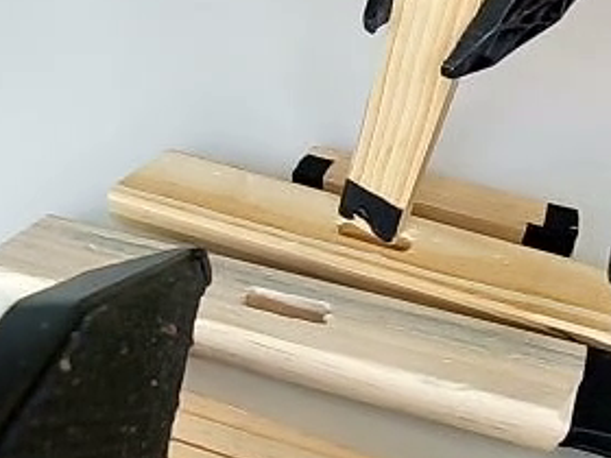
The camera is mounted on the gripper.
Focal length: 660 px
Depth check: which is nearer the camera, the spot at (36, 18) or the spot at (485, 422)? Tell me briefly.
The spot at (485, 422), it seems.
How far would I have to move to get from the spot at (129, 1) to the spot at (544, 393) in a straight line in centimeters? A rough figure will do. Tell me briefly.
Roughly 39 cm.
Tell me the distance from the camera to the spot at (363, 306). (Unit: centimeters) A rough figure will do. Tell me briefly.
Its depth is about 23 cm.
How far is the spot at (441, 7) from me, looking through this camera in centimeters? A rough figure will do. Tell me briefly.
The camera is 19 cm from the spot at (441, 7).
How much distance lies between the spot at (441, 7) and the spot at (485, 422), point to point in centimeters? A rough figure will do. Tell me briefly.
About 13 cm apart.
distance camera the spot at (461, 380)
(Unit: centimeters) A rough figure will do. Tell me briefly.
21 cm.
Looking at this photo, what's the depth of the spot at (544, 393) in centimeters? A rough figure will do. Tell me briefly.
That's 20 cm.
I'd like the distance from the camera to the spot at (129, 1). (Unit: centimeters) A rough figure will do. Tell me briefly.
Close to 46 cm.
